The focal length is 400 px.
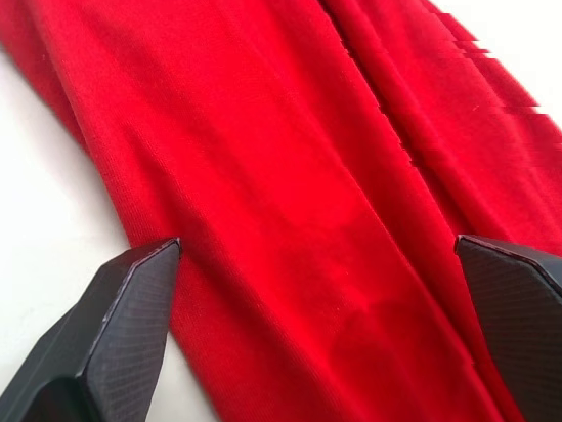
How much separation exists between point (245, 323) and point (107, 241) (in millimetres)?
47

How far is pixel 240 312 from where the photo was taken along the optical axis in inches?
3.69

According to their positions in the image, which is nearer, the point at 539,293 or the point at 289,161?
the point at 539,293

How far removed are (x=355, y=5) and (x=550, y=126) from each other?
89 mm

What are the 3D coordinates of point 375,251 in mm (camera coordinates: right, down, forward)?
(26, 11, 111)

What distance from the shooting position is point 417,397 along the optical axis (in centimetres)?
9.6

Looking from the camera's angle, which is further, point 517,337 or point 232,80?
point 232,80

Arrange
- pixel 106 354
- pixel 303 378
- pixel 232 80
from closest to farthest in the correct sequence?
pixel 106 354, pixel 303 378, pixel 232 80

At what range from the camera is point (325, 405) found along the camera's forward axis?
0.290 feet

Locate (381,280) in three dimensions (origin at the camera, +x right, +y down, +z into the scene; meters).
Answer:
(0.027, 0.019, 0.108)

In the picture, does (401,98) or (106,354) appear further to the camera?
(401,98)

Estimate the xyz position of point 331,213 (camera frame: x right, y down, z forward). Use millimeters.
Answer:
(14, 1, 114)

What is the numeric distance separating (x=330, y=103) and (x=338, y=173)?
0.03 meters

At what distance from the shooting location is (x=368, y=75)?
0.15 metres

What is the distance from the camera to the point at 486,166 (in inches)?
4.95

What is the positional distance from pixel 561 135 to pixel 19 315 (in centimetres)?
18.9

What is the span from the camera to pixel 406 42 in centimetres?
16.0

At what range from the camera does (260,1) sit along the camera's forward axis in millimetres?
138

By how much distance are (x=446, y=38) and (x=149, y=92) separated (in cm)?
12.1

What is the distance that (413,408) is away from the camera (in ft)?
0.31

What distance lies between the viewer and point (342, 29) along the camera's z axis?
0.499ft

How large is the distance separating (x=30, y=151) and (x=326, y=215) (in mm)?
84

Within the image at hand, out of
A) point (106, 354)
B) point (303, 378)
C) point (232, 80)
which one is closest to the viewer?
point (106, 354)
